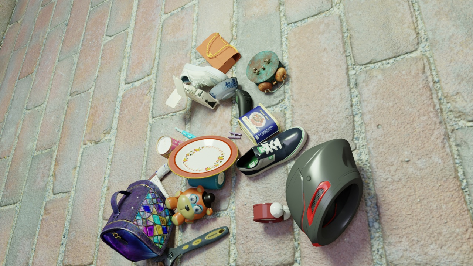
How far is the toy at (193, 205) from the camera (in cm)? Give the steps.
Edge pixels: (172, 216), (214, 199)
Real size across the view ≈ 14.7 cm
Size in pixels = √((214 - 172)² + (216 - 199)²) = 45 px
Focal length ≈ 340 px
Depth = focal length · real size / size in pixels = 340 · 14.7 / 45 = 111.1 cm
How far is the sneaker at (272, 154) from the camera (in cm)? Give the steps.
Edge pixels: (238, 169), (307, 134)
Real size across the view ≈ 23.3 cm
Size in pixels = √((307 - 238)² + (169 - 134)²) = 77 px
Depth = focal length · real size / size in pixels = 340 · 23.3 / 77 = 102.9 cm
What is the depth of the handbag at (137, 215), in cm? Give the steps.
Edge pixels: (136, 180), (136, 261)
Real size across the view ≈ 25.5 cm
Size in pixels = 261 - 180 = 81 px
Depth = focal length · real size / size in pixels = 340 · 25.5 / 81 = 107.0 cm
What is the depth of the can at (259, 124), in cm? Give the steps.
Edge pixels: (249, 110), (268, 138)
Real size across the view ≈ 10.5 cm
Size in pixels = √((268 - 249)² + (138 - 110)²) = 34 px
Depth = focal length · real size / size in pixels = 340 · 10.5 / 34 = 105.0 cm
